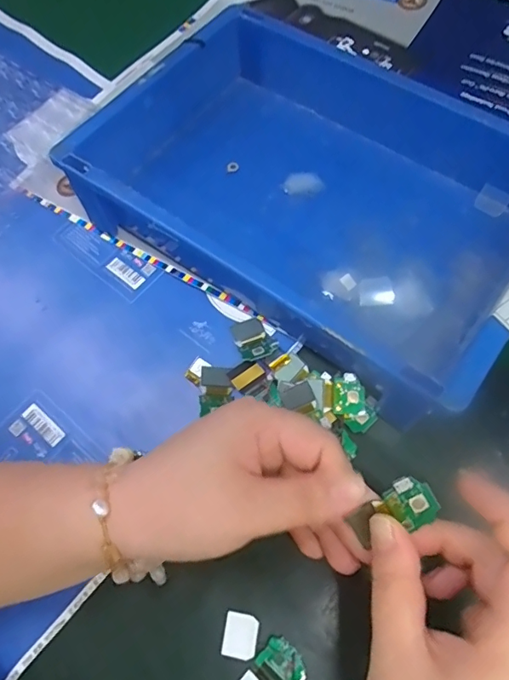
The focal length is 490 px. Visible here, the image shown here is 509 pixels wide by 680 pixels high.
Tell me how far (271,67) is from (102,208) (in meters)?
0.19

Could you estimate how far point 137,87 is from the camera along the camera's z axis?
35.4 cm

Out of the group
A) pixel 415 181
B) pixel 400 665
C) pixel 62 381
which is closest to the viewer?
pixel 400 665

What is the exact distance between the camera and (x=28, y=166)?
41.1 cm

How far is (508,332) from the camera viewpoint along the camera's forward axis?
0.27 metres

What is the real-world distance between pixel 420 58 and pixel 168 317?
353 millimetres

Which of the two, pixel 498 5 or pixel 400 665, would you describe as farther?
pixel 498 5

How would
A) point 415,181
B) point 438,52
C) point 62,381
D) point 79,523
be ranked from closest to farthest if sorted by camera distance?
point 79,523 → point 62,381 → point 415,181 → point 438,52

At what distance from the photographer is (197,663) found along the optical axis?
0.27m

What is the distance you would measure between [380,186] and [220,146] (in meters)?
0.13

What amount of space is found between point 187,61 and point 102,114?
8.5 centimetres

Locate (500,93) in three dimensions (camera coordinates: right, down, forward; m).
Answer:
(0.221, -0.222, 0.443)

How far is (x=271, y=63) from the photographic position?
40.7cm

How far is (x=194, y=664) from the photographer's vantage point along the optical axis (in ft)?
0.88

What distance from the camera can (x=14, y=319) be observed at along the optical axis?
1.186 feet

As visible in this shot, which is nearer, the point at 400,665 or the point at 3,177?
the point at 400,665

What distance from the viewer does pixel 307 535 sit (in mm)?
248

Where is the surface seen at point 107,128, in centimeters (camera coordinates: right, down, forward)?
(-10.4, -15.0, 34.7)

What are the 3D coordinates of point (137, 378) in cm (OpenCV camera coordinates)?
(-8.0, 2.7, 33.7)

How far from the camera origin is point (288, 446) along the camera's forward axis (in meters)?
0.23

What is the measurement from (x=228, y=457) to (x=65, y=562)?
98mm

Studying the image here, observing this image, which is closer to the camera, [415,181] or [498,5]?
[415,181]

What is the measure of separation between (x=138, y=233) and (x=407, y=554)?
0.29 meters
